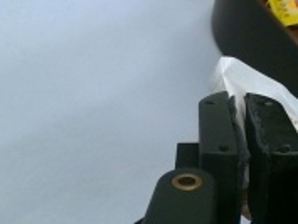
**Given 10 centimeters, is the spot at [201, 183] nearer the camera than that? (yes/no)**
Yes.

**i need the depth for the spot at [39, 143]
I need it in cm.**
20.3 centimeters.

**Where along the depth axis is the spot at [95, 216], counting from the camera in cm?**
18.6 centimeters.

**does the camera sit more than 50 centimeters from the spot at [15, 125]
(yes/no)**
No.

**How far away from the viewer does the spot at [167, 76] sit in cm?**
21.7 centimeters.

